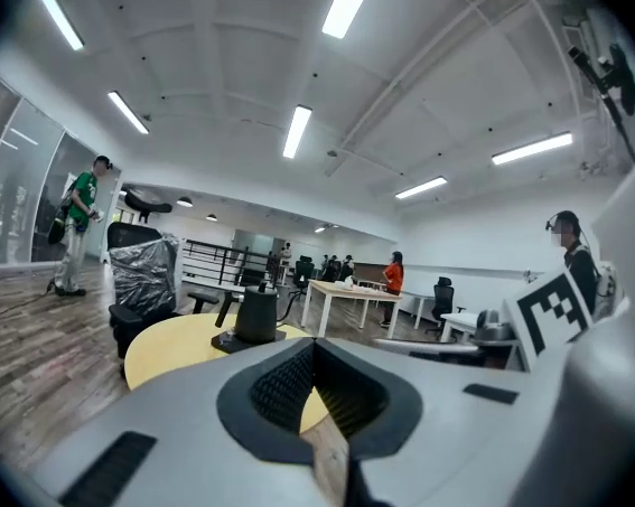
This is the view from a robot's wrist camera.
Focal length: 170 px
1. The point at (243, 128) or the point at (407, 321): which one is nearer the camera?
For the point at (243, 128) versus the point at (407, 321), closer to the camera is the point at (243, 128).
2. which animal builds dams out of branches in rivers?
a beaver
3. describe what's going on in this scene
it's a wide, fisheye-like view of a bright indoor room with a wood-look floor, white ceiling and long strip lights. a dark kettle sits on a round yellow table in front of the gripper, with office chairs and a light wooden table further back. a few people are standing around, including one in green on the left and one in orange-red near the wooden table.
4. For this photo, is the point at (429, 186) or the kettle at (255, 315) closer to the camera?
Depth-wise, of the point at (429, 186) and the kettle at (255, 315), the nearer is the kettle at (255, 315).
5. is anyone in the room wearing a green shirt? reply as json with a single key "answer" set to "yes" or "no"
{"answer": "yes"}
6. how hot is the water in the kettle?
can't tell from a photo
7. How far do you reckon the point at (257, 292) is from the point at (429, 186) (m)? Roughly is fine.
The distance of the point at (257, 292) from the point at (429, 186) is about 3.5 m.
8. Of the point at (257, 292) and the point at (168, 317), which has the smaller depth?
From the camera's viewpoint, the closer of the point at (257, 292) and the point at (168, 317) is the point at (257, 292).
